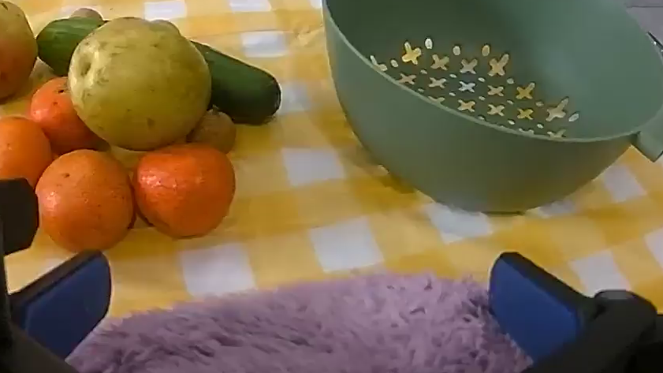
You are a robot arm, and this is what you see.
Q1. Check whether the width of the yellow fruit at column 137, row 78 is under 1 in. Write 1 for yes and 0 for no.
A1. 0

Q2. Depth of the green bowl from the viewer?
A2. 15 in

